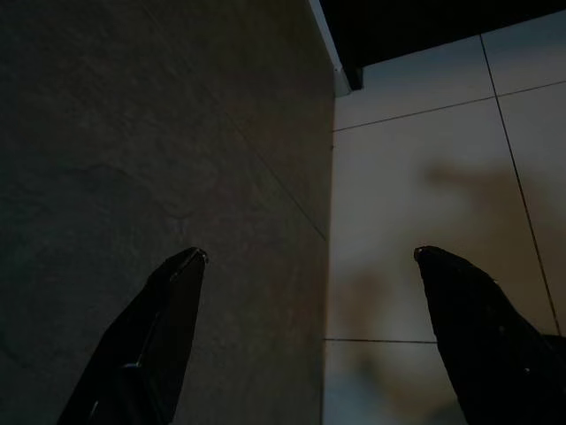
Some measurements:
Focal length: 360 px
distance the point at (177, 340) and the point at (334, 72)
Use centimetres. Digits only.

92.7

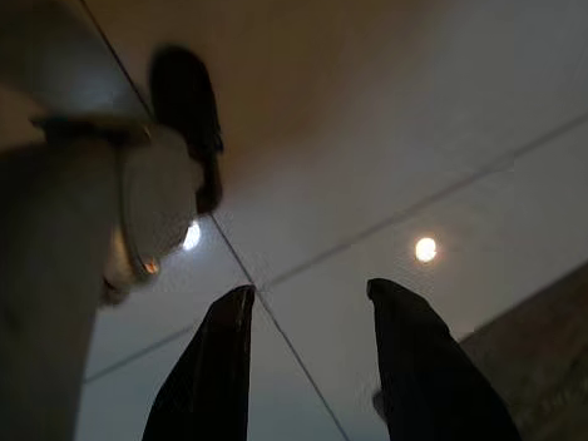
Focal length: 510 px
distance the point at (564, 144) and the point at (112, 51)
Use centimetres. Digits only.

51.7

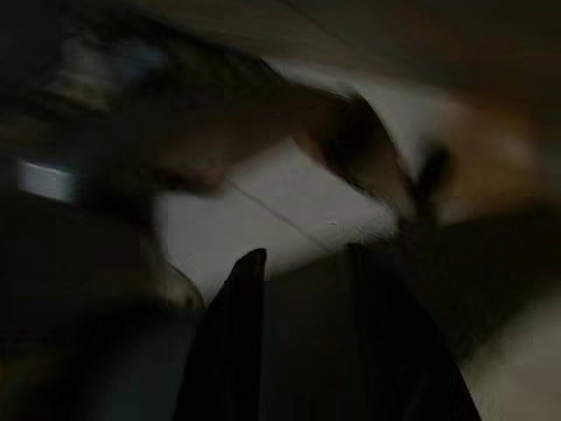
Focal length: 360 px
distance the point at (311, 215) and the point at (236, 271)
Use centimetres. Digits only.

68.3

